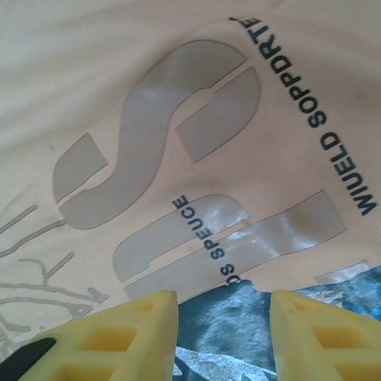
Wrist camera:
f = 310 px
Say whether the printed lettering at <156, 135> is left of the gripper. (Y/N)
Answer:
Y
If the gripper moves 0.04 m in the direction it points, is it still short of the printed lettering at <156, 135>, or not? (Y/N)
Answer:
Y
